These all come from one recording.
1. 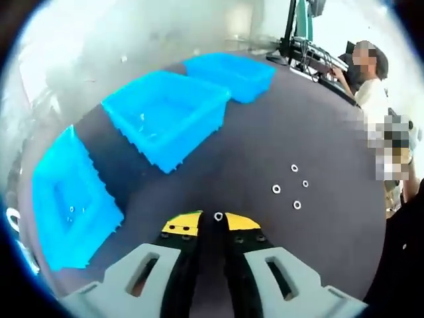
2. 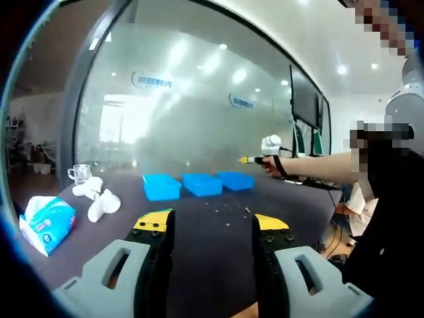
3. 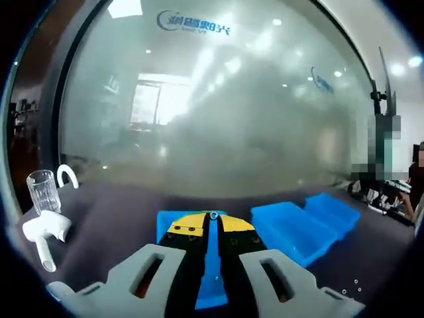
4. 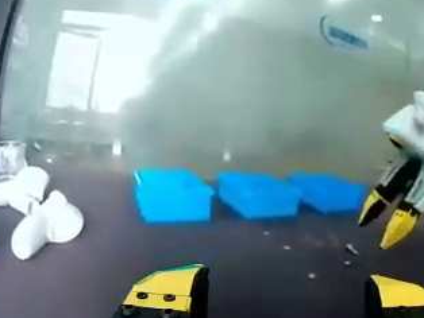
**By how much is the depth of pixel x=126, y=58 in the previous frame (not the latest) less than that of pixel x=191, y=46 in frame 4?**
46 cm

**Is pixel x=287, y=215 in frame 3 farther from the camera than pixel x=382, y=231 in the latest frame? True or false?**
false

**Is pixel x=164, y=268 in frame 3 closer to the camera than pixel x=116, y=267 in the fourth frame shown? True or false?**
true

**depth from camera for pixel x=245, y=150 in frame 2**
around 103 cm

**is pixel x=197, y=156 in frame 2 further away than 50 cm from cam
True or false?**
true

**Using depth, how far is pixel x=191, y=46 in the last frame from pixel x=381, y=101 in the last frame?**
around 76 cm

